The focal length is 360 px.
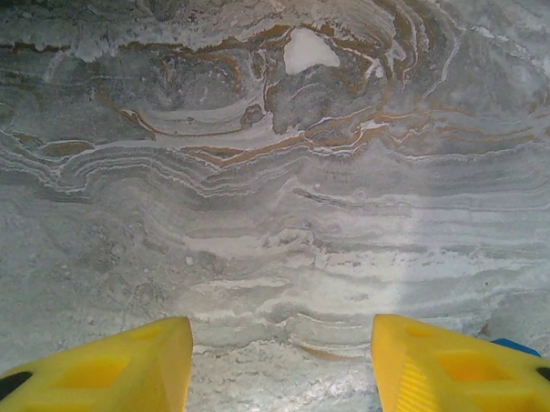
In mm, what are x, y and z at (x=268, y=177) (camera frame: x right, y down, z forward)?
(-2, -10, 131)

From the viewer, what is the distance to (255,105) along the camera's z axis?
5.20 inches

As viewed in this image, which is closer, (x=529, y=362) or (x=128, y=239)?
(x=529, y=362)

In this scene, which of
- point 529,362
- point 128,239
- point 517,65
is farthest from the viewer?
point 517,65

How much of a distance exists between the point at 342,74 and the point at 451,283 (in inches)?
3.59

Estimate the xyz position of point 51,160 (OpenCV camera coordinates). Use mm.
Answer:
(-77, -16, 121)

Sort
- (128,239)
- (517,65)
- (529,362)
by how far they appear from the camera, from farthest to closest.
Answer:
(517,65)
(128,239)
(529,362)

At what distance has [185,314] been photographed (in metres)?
0.12

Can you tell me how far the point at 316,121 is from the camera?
135 millimetres

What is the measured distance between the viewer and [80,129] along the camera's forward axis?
0.12 m

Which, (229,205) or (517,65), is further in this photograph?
(517,65)

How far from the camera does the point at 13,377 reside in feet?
0.20

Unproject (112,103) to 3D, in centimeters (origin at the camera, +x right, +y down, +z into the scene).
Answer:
(-5.7, -3.6, 12.5)

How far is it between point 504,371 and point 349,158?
0.09 m

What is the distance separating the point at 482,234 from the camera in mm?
141

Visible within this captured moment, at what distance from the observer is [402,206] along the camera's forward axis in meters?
0.14

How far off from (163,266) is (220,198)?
1.21 inches

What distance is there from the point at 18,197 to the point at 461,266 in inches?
6.38

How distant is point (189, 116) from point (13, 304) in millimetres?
86

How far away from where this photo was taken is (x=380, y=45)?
0.14m

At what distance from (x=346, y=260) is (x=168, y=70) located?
95 mm

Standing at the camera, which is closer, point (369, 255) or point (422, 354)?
point (422, 354)

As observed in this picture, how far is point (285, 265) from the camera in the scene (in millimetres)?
129
